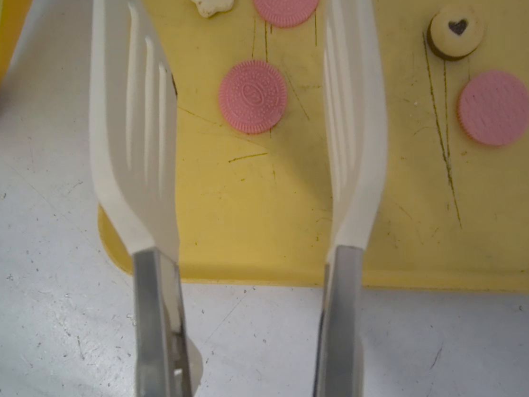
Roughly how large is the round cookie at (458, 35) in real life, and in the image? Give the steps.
Real span ≈ 3.1 cm
Endpoints: (437, 13), (473, 50)
Apparent span = √((473 - 437)² + (50 - 13)²) = 52 px
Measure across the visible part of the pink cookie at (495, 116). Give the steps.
Real span ≈ 4.4 cm
Endpoints: (495, 71), (495, 146)
Apparent span = 146 - 71 = 75 px
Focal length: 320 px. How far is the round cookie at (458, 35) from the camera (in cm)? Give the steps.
Distance = focal length · real span / apparent span = 320 · 3.1 / 52 = 19.1 cm
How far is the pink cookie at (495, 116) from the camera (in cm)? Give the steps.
Distance = focal length · real span / apparent span = 320 · 4.4 / 75 = 18.8 cm
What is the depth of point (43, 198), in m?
0.204
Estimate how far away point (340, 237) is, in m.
0.074
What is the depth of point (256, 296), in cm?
20.0
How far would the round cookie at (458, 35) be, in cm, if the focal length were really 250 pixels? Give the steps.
Distance = focal length · real span / apparent span = 250 · 3.1 / 52 = 14.9 cm
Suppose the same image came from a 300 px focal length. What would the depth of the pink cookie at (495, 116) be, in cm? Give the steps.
Distance = focal length · real span / apparent span = 300 · 4.4 / 75 = 17.6 cm
